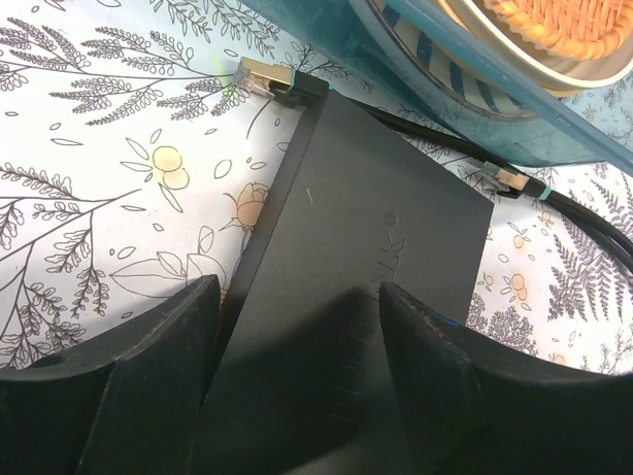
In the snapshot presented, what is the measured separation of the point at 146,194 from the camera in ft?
0.48

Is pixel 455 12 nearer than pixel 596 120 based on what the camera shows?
Yes

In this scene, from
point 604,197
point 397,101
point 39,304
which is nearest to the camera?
point 39,304

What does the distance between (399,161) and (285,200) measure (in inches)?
2.22

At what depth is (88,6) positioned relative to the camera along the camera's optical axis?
0.467ft

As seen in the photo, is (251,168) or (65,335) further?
(251,168)

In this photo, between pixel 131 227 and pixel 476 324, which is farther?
pixel 476 324

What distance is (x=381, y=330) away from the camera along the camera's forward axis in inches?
5.97

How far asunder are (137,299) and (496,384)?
0.12 meters

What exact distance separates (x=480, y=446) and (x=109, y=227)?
12.8cm

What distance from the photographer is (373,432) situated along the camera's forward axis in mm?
151

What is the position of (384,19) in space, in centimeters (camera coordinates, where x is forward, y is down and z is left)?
(15.8, -8.5, -2.6)

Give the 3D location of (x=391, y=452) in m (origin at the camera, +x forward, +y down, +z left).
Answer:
(0.153, 0.082, -0.028)

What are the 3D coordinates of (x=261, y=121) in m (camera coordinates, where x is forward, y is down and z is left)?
(0.170, -0.049, 0.023)

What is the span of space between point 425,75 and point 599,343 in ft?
0.73

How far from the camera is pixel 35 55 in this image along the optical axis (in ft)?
0.43

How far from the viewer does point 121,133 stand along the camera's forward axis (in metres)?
0.14

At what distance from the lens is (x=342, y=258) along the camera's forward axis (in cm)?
15.2

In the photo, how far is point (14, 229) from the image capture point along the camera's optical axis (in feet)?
0.41

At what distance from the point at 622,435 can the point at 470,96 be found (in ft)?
0.55

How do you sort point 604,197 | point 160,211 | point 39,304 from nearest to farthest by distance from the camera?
point 39,304 < point 160,211 < point 604,197

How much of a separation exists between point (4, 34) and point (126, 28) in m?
0.04

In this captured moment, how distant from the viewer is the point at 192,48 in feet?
0.52
